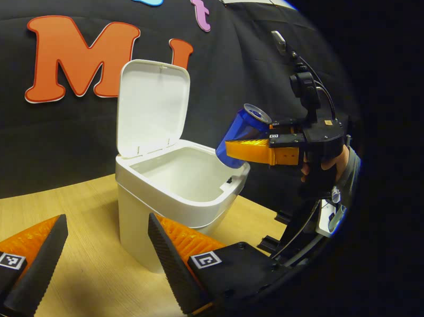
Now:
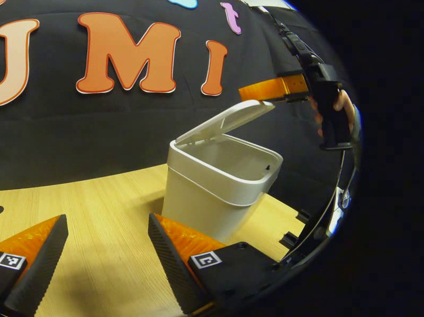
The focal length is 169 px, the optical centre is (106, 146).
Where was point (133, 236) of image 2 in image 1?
[95, 246]
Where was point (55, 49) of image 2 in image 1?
[4, 58]
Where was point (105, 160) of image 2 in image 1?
[62, 169]
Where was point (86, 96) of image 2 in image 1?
[36, 106]
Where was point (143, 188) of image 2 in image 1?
[105, 197]
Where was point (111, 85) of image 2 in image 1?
[62, 92]
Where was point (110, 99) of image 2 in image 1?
[63, 107]
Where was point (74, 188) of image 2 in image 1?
[34, 199]
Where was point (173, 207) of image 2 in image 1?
[128, 220]
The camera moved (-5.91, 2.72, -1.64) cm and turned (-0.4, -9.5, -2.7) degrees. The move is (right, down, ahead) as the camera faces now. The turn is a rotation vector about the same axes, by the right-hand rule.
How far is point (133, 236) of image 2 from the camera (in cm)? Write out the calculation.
Same point in image 1: (95, 246)
Lens distortion: too large to triangulate
Depth: about 42.1 cm
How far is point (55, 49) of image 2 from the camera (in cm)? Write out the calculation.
Same point in image 1: (4, 58)
Lens distortion: too large to triangulate
Depth: about 38.8 cm
